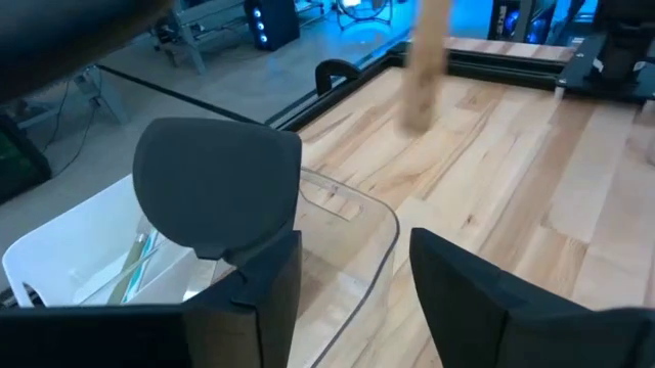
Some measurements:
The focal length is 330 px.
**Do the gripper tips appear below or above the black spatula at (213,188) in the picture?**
below

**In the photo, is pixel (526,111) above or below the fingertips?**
above

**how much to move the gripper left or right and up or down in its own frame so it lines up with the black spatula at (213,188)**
4.0 in to the left; 1.4 in down

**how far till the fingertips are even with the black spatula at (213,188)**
5.9 in

